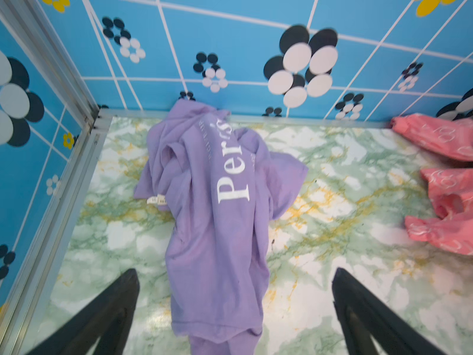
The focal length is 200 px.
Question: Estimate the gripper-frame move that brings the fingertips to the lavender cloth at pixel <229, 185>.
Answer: Left 0.2 inches, down 2.9 inches, forward 7.7 inches

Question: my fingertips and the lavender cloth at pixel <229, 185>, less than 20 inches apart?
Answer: Yes

